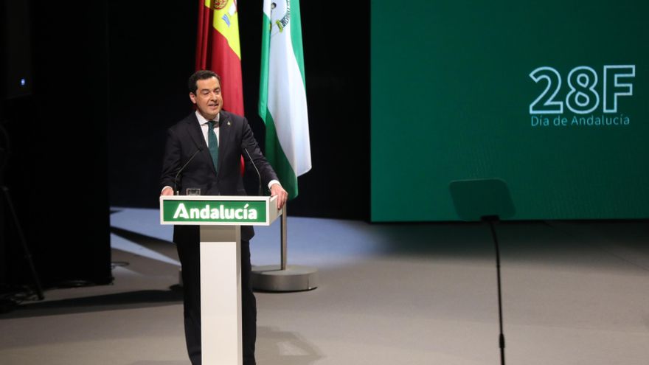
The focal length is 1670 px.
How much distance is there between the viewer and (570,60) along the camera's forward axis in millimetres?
17297

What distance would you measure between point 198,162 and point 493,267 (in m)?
6.43

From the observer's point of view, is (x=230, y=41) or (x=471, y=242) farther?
(x=471, y=242)

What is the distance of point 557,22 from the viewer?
17.2m

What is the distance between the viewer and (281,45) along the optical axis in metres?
11.4

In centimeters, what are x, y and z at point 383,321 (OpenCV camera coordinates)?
(35, 81, 976)

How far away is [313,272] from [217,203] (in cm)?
593

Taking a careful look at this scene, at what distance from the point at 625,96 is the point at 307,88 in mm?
3430

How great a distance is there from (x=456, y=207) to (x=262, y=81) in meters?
4.89

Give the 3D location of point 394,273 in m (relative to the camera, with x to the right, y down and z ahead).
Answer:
(0.53, 0.69, 12.72)

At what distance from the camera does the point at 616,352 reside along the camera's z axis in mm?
8391

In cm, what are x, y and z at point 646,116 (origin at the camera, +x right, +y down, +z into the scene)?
(336, -69, 1750)

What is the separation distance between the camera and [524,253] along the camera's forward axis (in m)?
14.4

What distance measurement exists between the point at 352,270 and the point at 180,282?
164 centimetres

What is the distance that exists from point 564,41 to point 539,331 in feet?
27.6

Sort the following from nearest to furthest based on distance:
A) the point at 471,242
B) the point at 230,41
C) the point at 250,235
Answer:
1. the point at 250,235
2. the point at 230,41
3. the point at 471,242

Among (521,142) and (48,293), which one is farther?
(521,142)

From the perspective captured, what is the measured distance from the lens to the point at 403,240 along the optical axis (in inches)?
627

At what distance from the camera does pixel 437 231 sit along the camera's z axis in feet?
55.5

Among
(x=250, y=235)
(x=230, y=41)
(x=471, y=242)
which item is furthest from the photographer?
(x=471, y=242)

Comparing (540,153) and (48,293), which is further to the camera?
(540,153)

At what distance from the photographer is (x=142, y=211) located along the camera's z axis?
20.4 meters

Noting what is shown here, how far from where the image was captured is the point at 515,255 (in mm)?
14156
